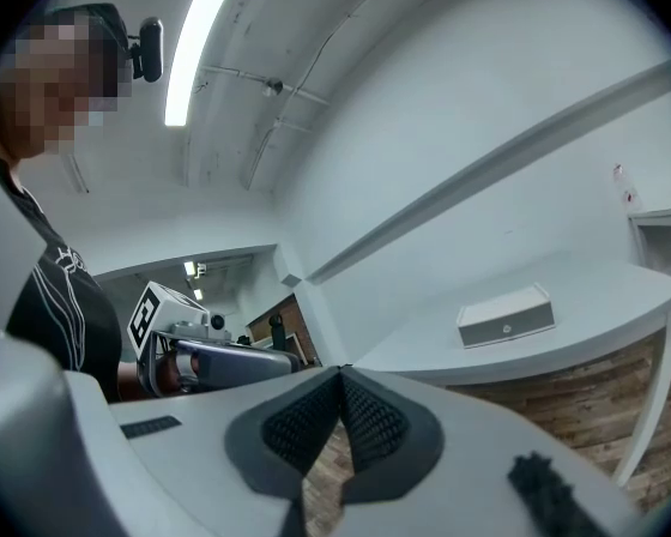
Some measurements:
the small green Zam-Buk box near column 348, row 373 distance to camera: no small green Zam-Buk box visible
depth of the surface at column 334, row 356: 212 centimeters
the surface at column 419, row 276 to the box near column 506, row 315 straight line: 108 centimeters
